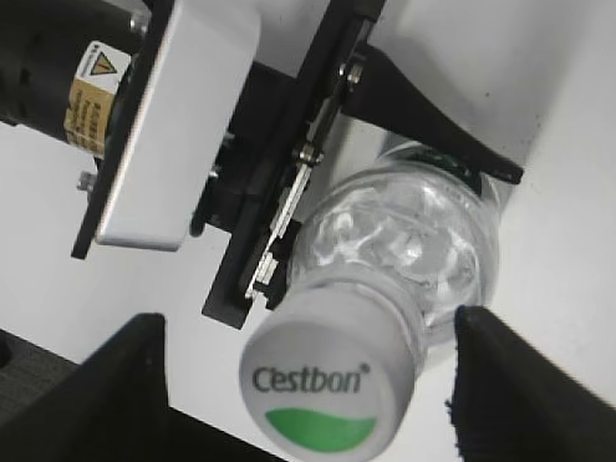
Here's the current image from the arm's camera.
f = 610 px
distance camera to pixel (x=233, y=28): 145 millimeters
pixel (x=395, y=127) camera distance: 211 millimeters
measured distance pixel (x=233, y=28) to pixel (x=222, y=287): 124 millimeters
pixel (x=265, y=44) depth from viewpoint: 275 millimeters
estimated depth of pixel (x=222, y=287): 245 millimeters
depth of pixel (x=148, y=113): 146 millimeters
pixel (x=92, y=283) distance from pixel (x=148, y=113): 226 millimeters
